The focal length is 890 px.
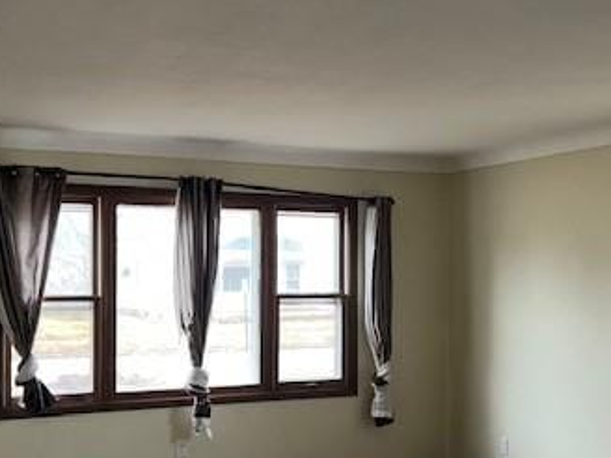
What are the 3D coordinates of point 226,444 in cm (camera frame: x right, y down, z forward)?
(-55, 150, 619)

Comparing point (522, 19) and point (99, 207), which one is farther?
point (99, 207)

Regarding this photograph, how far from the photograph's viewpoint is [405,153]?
6560 millimetres

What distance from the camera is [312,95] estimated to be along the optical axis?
439cm

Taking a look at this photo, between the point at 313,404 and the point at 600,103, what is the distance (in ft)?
10.2

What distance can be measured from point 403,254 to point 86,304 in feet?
7.82

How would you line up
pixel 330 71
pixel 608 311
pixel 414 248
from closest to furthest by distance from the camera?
pixel 330 71 < pixel 608 311 < pixel 414 248

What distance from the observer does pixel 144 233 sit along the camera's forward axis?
19.9 ft

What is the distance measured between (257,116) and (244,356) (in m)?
2.05

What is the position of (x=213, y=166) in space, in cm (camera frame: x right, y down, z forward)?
(-63, -43, 619)

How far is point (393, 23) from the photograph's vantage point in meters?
3.08

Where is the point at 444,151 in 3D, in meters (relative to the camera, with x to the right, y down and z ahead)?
(1.00, -0.56, 6.41)

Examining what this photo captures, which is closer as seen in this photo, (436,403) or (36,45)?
(36,45)

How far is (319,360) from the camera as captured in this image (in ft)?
21.5

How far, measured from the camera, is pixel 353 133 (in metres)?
5.57

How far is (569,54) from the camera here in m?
3.50

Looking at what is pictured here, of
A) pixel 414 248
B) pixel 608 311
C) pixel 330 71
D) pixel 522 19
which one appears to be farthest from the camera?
pixel 414 248

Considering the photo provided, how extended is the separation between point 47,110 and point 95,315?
61.4 inches

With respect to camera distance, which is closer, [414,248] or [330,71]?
[330,71]

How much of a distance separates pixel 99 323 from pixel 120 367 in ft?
1.12

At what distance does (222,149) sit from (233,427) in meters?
1.93

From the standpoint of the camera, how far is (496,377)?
249 inches

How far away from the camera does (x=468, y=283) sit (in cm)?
669
